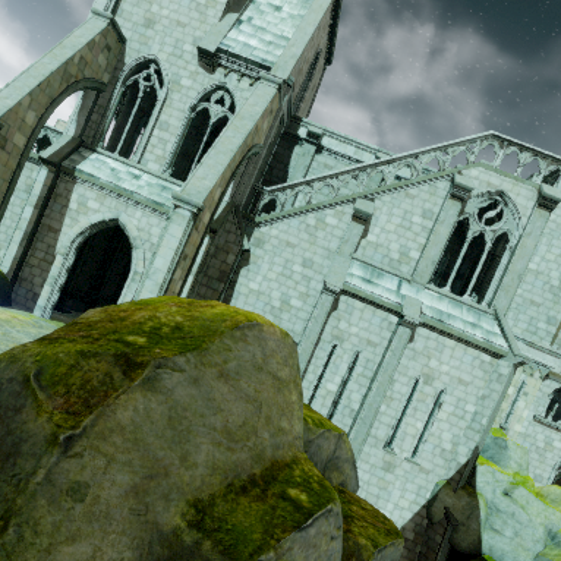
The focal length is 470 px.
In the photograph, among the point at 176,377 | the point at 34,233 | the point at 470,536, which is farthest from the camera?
the point at 34,233

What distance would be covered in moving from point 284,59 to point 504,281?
12.3 metres

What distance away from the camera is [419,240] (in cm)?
1957

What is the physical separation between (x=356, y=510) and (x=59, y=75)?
16855 millimetres

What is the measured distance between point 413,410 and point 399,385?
3.58 feet

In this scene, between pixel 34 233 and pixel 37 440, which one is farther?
pixel 34 233

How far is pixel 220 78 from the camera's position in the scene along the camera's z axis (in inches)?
780

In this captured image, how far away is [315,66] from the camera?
25645 mm

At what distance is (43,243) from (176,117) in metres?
7.40

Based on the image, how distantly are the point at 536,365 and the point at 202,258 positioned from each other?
1522 cm

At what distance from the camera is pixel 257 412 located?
6.48m

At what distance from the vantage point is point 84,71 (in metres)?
18.1

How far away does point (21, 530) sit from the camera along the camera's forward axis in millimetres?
3743

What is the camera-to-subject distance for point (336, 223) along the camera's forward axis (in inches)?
776

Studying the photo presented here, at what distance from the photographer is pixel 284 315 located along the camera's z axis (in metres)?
19.3

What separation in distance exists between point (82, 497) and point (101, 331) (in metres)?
2.58

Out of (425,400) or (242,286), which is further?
(242,286)

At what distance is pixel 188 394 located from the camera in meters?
5.66

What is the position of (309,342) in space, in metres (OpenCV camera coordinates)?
(1.07, 2.39, 17.61)

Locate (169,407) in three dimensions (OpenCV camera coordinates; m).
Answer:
(-1.33, 1.53, 5.38)

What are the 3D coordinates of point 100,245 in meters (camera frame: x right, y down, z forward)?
(-9.60, -1.77, 24.62)

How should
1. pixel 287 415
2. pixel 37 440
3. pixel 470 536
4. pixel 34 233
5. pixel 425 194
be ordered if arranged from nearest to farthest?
pixel 37 440, pixel 287 415, pixel 470 536, pixel 34 233, pixel 425 194

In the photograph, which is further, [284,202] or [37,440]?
[284,202]
